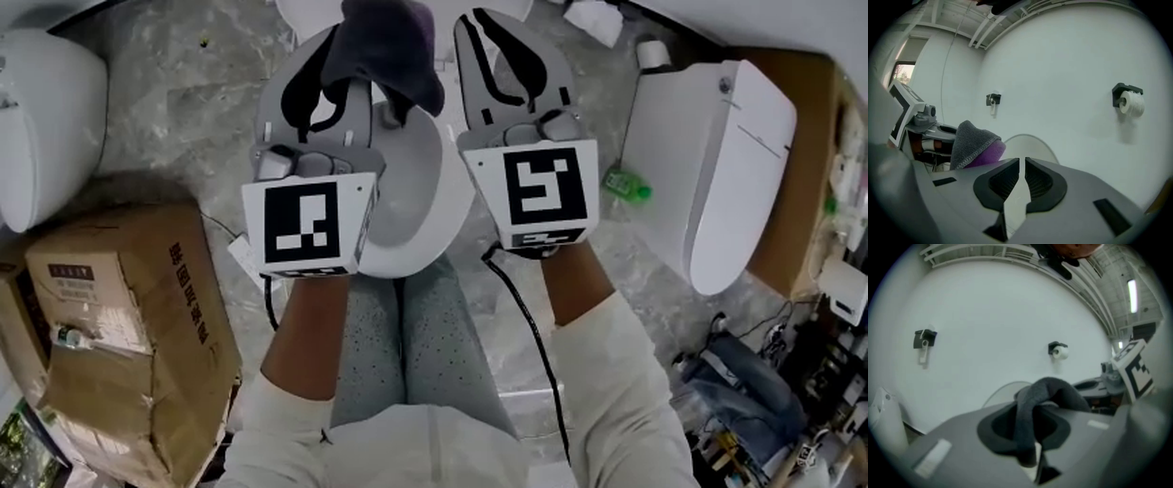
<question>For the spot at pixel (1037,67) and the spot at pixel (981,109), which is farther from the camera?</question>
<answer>The spot at pixel (981,109).</answer>
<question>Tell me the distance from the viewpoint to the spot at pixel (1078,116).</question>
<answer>Approximately 34.0 centimeters.</answer>
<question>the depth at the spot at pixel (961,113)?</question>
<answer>Approximately 128.6 centimeters.</answer>
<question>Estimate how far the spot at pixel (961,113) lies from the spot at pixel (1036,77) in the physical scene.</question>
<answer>Approximately 160.8 centimeters.</answer>
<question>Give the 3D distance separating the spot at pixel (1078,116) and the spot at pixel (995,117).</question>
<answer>Approximately 79.5 centimeters.</answer>
